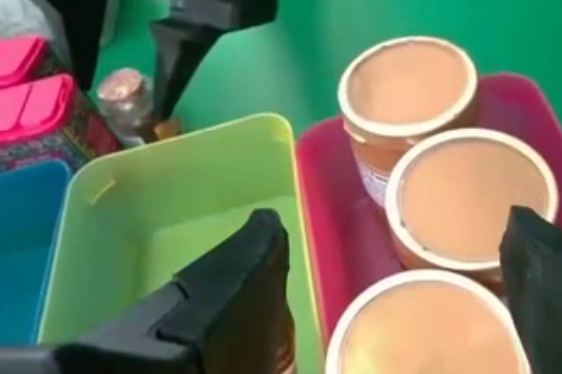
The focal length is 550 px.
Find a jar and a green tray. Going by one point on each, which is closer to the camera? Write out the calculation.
Jar: pixel (407, 92), depth ≈ 26.7 cm
Green tray: pixel (161, 197), depth ≈ 33.8 cm
Comparison: 26.7 < 33.8
Closer to the camera: jar
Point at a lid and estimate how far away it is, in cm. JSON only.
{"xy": [19, 112], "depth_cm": 30.3}
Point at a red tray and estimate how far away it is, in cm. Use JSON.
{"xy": [354, 258], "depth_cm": 31.5}
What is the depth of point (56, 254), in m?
0.284
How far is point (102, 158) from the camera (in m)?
0.304
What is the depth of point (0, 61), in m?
0.334
